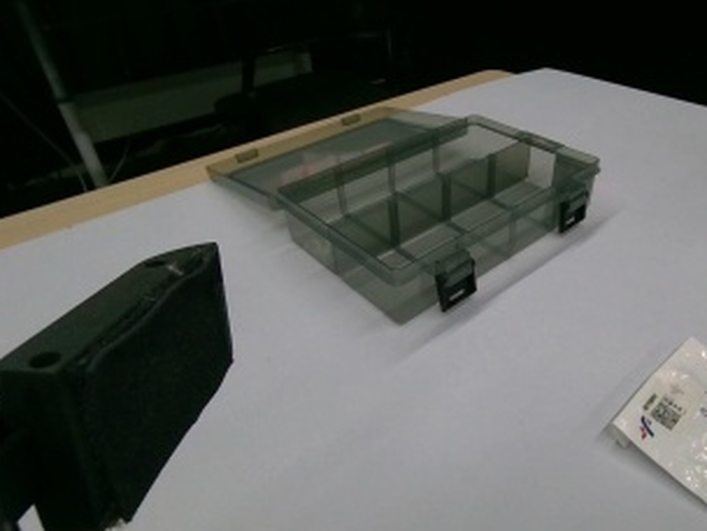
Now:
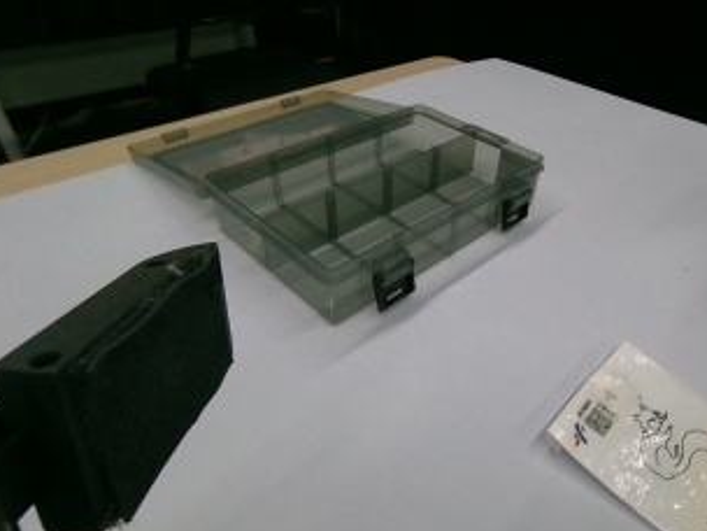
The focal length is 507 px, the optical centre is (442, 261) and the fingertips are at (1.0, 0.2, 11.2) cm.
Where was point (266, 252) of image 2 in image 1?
[334, 258]
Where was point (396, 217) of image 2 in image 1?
[455, 223]
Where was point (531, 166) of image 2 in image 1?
[587, 169]
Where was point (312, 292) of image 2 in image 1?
[378, 294]
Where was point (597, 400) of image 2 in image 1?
[663, 394]
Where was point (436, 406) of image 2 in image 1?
[499, 400]
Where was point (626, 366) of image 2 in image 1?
[692, 362]
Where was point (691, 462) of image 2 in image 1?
out of view
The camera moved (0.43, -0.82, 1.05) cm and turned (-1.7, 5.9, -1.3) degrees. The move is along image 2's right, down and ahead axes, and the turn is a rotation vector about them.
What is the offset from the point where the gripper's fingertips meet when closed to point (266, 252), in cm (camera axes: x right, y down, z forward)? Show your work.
In image 1: (334, 258)
Lens distortion: small, but the shift is too small to rely on once the turn is undone
Depth by eye ≈ 29.8 cm
Right of the camera = (x − centre x) × depth ÷ focal length = (266 − 442) × 29.8 ÷ 507 = -10.3 cm
Down from the camera = (y − centre y) × depth ÷ focal length = (252 − 261) × 29.8 ÷ 507 = -0.5 cm
Offset = (right, down, depth) − fingertips = (-10.3, -0.5, 29.8) − (1.0, 0.2, 11.2) = (-11.3, -0.7, 18.6) cm
Would the fingertips close on that exact spot? no
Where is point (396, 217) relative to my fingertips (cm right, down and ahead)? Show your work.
In image 1: (455, 223)
Lens distortion: small
Corrected for the turn = (455, 223) rotated by (1.7, -5.9, 1.3) degrees = (404, 207)
Disparity in y = 207 − 217 = -10 px
Pixels from centre = 207 − 261 = -54 px
Depth = (focal length × move down − pixels from centre × move ahead) ÷ disparity = (507 × (-0.82) − (-54) × 1.05) ÷ (-10) = (-415.74 − (-56.7)) ÷ (-10) = -359.04 ÷ (-10) = 35.9 cm
Right of the camera = (x − centre x) × depth ÷ focal length = (396 − 442) × 35.9 ÷ 507 = -3.3 cm
Down from the camera = (y − centre y) × depth ÷ focal length = (217 − 261) × 35.9 ÷ 507 = -3.1 cm
Offset = (right, down, depth) − fingertips = (-3.3, -3.1, 35.9) − (1.0, 0.2, 11.2) = (-4.3, -3.3, 24.7) cm
Would the fingertips close on that exact spot? no
